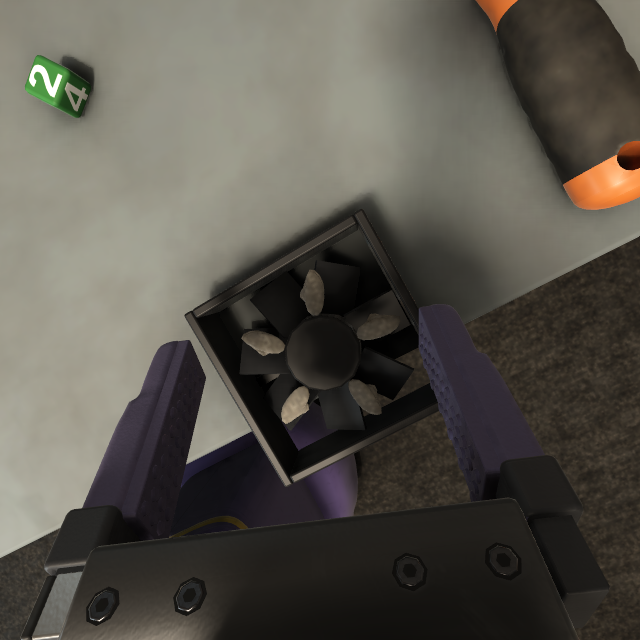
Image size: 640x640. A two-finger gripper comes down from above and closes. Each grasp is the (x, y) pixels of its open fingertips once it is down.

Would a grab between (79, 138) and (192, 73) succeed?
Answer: No

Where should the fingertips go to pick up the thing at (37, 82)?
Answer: [[14, 123], [126, 67]]

